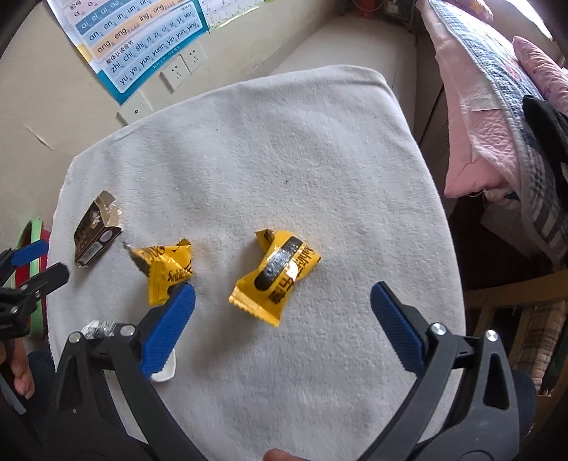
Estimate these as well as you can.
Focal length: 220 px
From where the picture was taken, point (299,41) is about 39 inches away.
The camera is separated from point (135,339) by 2 inches.
From the camera's viewpoint, the closer of point (225,162) and point (418,192) is point (418,192).
Checking point (132,188) against point (436,272), the one with less depth is point (436,272).
The camera sees point (316,216) at a depth of 7 inches.
Point (132,188) and point (316,216) sit about 8 inches from each other.
